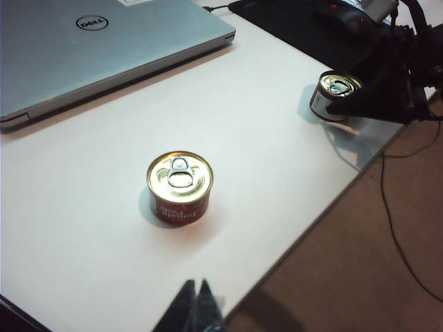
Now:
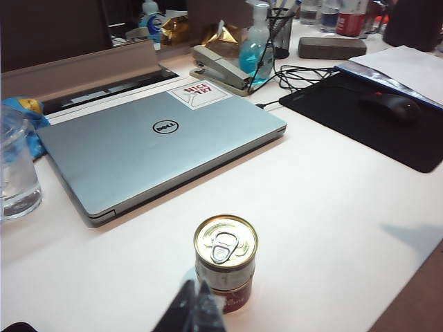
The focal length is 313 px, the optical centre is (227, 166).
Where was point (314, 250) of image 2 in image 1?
[256, 160]
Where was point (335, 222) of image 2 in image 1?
[279, 134]
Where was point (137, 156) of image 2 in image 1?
[56, 54]
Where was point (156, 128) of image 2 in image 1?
[80, 23]
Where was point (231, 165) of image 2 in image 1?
[172, 73]
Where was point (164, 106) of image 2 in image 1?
[93, 0]
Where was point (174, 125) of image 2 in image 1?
[103, 22]
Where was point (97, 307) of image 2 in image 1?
[10, 218]
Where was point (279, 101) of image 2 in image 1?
[228, 6]
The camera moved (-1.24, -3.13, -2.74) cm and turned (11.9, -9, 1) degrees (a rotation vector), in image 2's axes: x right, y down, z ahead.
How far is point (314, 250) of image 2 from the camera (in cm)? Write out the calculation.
Same point in image 1: (256, 160)
Lens distortion: small
Without the rotation = (256, 160) rotated by (-11.9, 9, -1) degrees = (308, 226)
Parallax in y = 226 - 250 = -24 px
Pixels from centre = 226 - 166 = 60 px
Depth = (focal length * move down - pixels from centre * move ahead) / parallax = (313 * (-3.13) - 60 * (-2.74)) / (-24) = (-979.69 - (-164.4)) / (-24) = -815.29 / (-24) = 34.0 cm
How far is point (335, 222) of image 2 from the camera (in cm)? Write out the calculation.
Same point in image 1: (279, 134)
Lens distortion: small
Without the rotation = (279, 134) rotated by (-11.9, 9, -1) degrees = (331, 198)
Parallax in y = 198 - 222 = -24 px
Pixels from centre = 198 - 166 = 32 px
Depth = (focal length * move down - pixels from centre * move ahead) / parallax = (313 * (-3.13) - 32 * (-2.74)) / (-24) = (-979.69 - (-87.68)) / (-24) = -892.01 / (-24) = 37.2 cm
